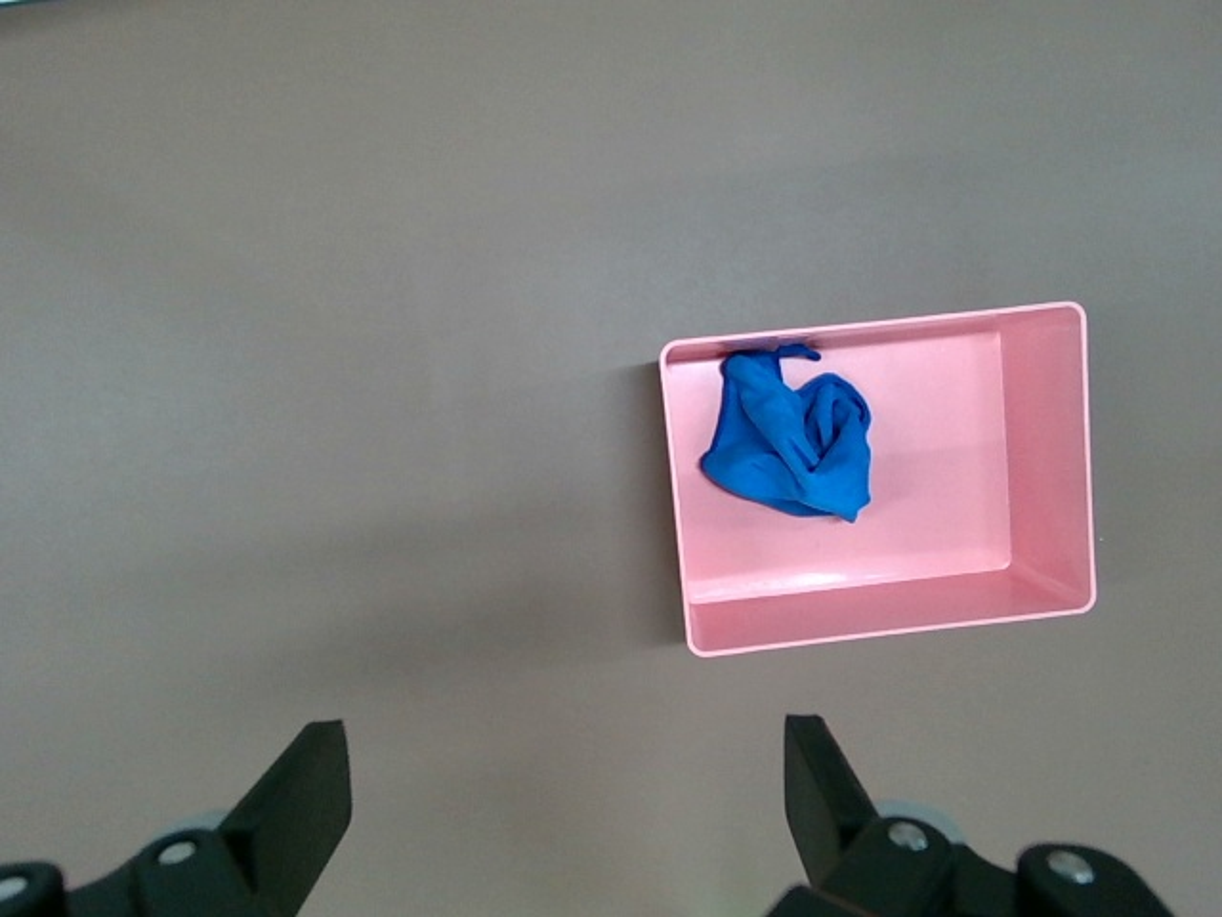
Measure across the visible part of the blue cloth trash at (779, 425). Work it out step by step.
Physical span ≈ 12.7 cm
Endpoints: (718, 412), (867, 445)
Apparent span = sqrt((867 - 718)^2 + (445 - 412)^2) = 153 px
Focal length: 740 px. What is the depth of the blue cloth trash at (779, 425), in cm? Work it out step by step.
Depth = focal length * physical span / apparent span = 740 * 12.7 / 153 = 61.4 cm
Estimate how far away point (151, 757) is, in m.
0.666
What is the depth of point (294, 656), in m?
0.660
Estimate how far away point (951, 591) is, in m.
0.636
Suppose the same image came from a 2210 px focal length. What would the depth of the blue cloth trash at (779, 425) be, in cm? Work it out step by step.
Depth = focal length * physical span / apparent span = 2210 * 12.7 / 153 = 183.4 cm
